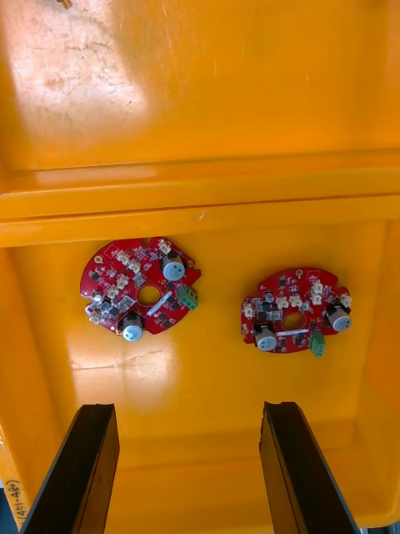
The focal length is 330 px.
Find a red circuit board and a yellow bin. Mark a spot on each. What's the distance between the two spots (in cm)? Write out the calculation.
Red circuit board: at (104, 271), depth ≈ 24.9 cm
Yellow bin: at (247, 142), depth ≈ 23.5 cm
Gap across the image ≈ 14.2 cm
Depth gap = 24.9 - 23.5 = 1.4 cm
Straight-line distance = √(gap across the image² + depth gap²) = √(14.2² + 1.4²) = 14.3 cm
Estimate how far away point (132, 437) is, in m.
0.332
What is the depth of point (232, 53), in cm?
21.5
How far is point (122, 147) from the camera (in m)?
0.232
